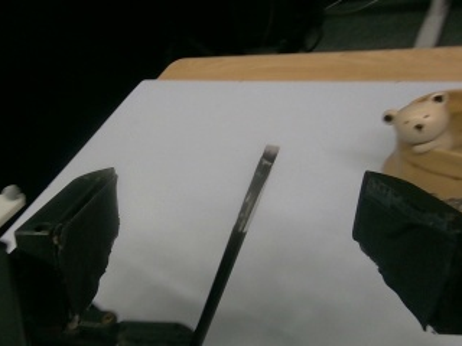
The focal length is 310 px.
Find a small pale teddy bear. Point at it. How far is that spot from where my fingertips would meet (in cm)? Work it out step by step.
Where the fingertips would meet: at (229, 196), depth ≈ 11.2 cm
Small pale teddy bear: at (420, 121), depth ≈ 18.6 cm
Ahead = object depth − fingertip depth = 18.6 − 11.2 = 7.4 cm
Right of the fingertips ≈ 12.1 cm
Down from the fingertips ≈ -3.9 cm
Distance = √(ahead² + right² + down²) = √(7.4² + 12.1² + (-3.9)²) = 14.7 cm
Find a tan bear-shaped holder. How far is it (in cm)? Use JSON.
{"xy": [456, 165], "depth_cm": 19.1}
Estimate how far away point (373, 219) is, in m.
0.089
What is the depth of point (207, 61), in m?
0.567
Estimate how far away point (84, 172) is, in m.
0.438
